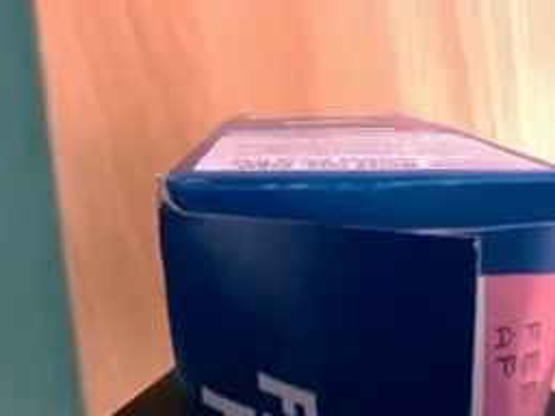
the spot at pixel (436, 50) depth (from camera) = 24.4 centimeters
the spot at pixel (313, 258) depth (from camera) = 6.4 centimeters
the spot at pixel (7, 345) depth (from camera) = 23.5 centimeters
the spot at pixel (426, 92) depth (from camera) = 24.1 centimeters
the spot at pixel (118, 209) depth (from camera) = 20.6 centimeters
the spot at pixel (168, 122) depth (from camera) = 21.1 centimeters
